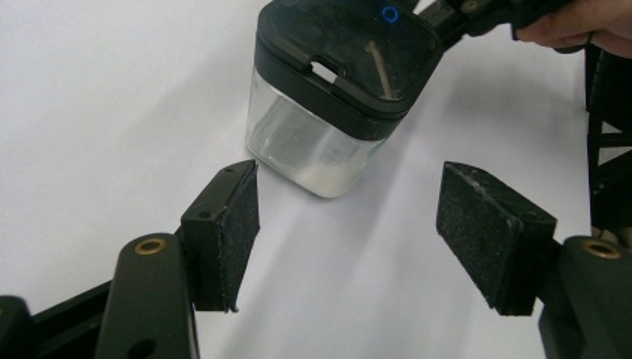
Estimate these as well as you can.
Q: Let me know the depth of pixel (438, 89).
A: 265 mm.
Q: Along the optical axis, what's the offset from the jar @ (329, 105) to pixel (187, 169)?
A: 45 mm.
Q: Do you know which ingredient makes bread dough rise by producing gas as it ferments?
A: Yeast
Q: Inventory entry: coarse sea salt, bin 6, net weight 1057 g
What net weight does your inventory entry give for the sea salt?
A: The entry gives a net weight of 1057 g.
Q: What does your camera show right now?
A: A clear jar with a black lid and some white contents sits on a white surface beyond two open black gripper jaws, with part of a hand at the upper right.
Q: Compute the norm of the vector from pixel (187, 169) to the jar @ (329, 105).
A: 94 mm.
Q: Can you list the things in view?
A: A clear jar with a black lid, black gripper jaws, part of a hand, a white surface
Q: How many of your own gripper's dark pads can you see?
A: Two
